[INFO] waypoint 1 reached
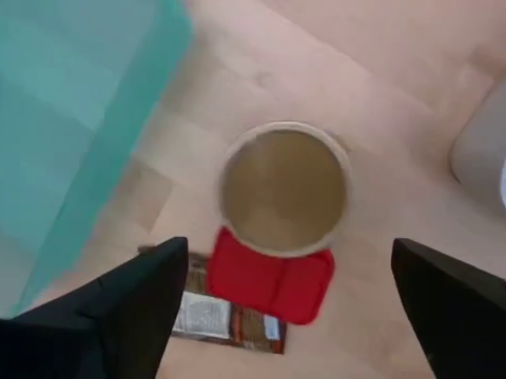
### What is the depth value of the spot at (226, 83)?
~24.3 cm

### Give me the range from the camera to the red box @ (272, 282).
~18.0 cm

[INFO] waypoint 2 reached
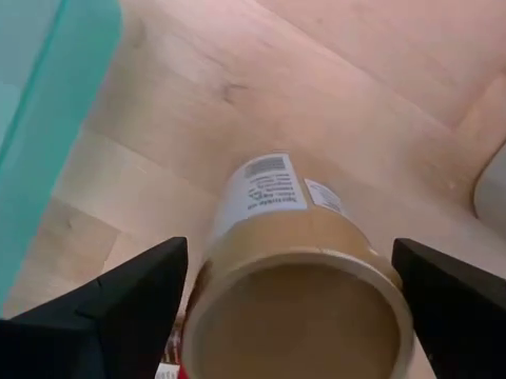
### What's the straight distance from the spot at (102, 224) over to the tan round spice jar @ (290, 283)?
~14.6 cm

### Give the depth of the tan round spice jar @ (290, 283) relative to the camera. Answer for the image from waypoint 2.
~8.5 cm

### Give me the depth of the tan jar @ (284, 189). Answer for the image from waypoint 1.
~14.2 cm

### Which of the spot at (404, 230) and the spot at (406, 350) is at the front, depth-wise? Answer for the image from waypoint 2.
The spot at (406, 350)

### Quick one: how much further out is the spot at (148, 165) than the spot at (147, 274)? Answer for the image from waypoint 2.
~10.5 cm

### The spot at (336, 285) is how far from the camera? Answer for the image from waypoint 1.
~26.1 cm

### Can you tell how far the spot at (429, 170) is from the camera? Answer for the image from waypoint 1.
~23.3 cm

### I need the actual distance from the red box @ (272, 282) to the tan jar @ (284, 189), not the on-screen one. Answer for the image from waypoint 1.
~6.2 cm

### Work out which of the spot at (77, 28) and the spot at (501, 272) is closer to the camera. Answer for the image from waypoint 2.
The spot at (77, 28)

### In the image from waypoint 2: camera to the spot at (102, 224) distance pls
~19.5 cm

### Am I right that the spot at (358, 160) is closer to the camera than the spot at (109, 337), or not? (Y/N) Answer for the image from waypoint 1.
N

